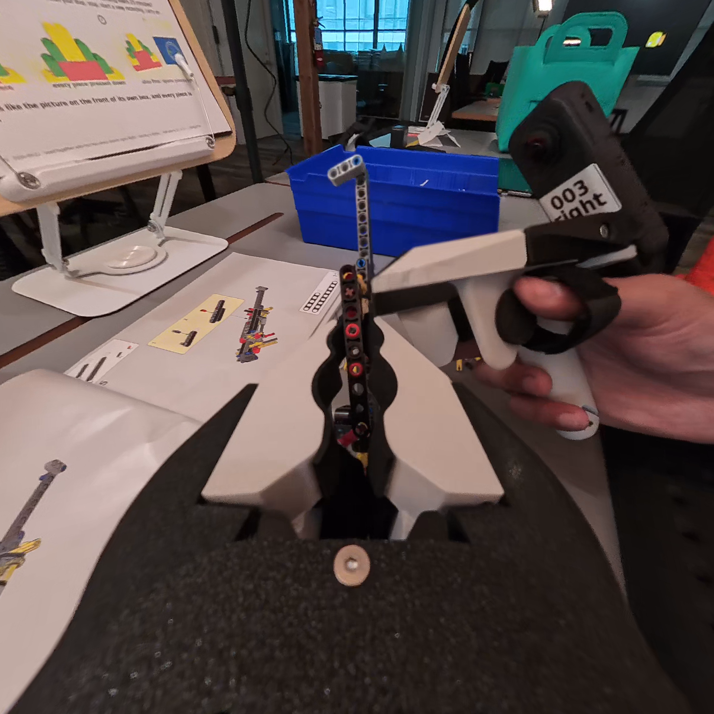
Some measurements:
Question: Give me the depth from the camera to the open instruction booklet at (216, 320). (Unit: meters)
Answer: 0.326 meters

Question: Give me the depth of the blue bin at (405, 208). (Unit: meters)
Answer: 0.394 meters

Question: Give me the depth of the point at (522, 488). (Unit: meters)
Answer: 0.066 meters

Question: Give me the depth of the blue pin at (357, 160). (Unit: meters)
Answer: 0.152 meters

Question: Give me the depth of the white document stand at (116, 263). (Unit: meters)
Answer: 0.400 meters

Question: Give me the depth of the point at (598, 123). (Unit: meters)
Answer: 0.166 meters

